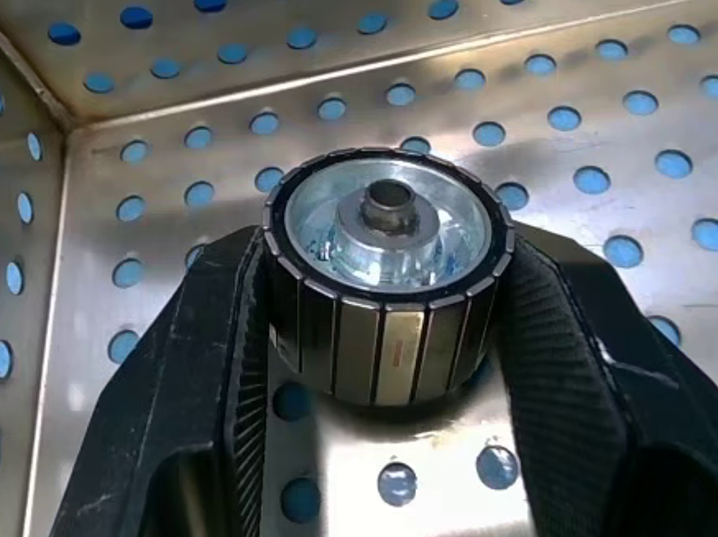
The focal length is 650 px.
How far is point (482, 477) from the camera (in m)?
0.094
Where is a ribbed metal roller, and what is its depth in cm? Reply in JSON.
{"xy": [388, 240], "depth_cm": 8.7}
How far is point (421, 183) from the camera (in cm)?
9.8
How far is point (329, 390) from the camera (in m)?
0.089
